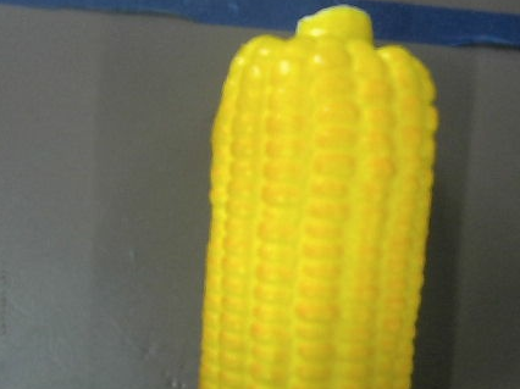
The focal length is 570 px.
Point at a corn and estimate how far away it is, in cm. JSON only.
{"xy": [326, 120], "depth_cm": 10.6}
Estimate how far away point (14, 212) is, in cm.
15.1
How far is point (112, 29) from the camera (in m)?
0.147
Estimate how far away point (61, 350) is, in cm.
15.5
